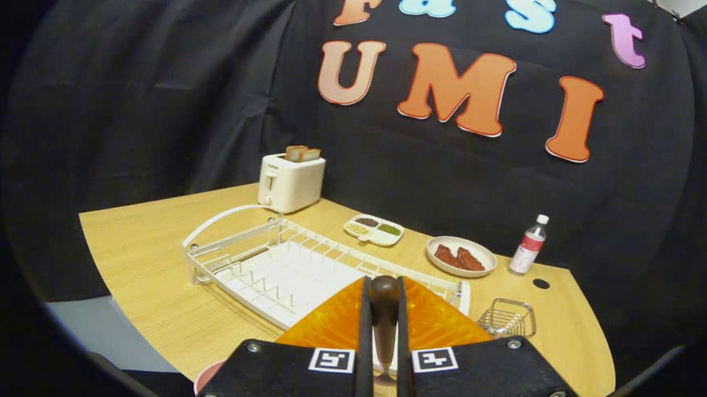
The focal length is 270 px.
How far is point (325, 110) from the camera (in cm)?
94.7
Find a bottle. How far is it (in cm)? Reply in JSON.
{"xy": [529, 245], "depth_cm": 54.3}
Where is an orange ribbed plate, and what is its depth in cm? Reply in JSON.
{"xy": [322, 325], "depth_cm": 8.7}
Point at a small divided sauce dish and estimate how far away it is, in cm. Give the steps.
Location: (375, 229)
Opposite edges: (346, 222), (400, 238)
Size in pixels = √((400 - 346)² + (238 - 222)²) = 56 px
Physical size ≈ 14.4 cm
Depth = focal length × physical size / size in pixels = 270 × 14.4 / 56 = 69.4 cm
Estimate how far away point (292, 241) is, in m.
0.510
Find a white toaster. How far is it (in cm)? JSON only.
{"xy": [291, 181], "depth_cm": 61.9}
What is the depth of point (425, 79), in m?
0.790
